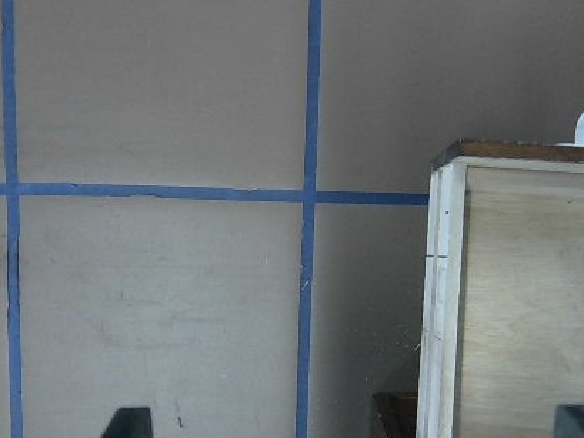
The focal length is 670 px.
Operator: Say which is nearer to the lens: the point at (12, 137) or the point at (513, 209). Answer in JSON.
Robot: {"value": "point at (513, 209)"}
Operator: How much distance lies between the point at (366, 401) and the point at (513, 209), point to point (mm)? Answer in JSON.
Robot: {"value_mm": 215}
Operator: Check whether the distance from the camera to the point at (366, 401) is below 290 millimeters. Answer in JSON.
Robot: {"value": false}
Operator: What is the depth value of the point at (89, 84) (mm)? Answer in JSON.
Robot: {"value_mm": 536}
Operator: How far is the point at (471, 317) from where the picture was taken (mm)? Answer in JSON.
Robot: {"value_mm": 428}
